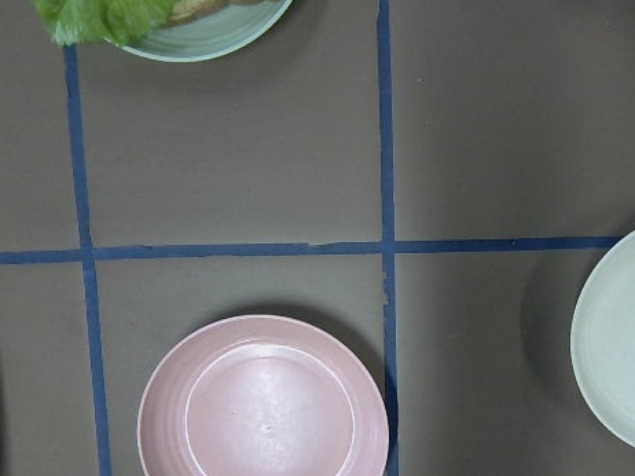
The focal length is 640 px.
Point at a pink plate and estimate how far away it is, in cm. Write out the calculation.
Position in the image: (260, 405)
Endpoints: (141, 408), (385, 455)
Apparent span = √((385 − 141)² + (455 − 408)²) = 248 px
True span ≈ 20.4 cm
Depth = focal length × true span / apparent span = 640 × 20.4 / 248 = 52.6 cm
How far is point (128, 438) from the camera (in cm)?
54.0
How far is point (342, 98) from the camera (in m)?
0.501
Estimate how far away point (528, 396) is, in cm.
53.7
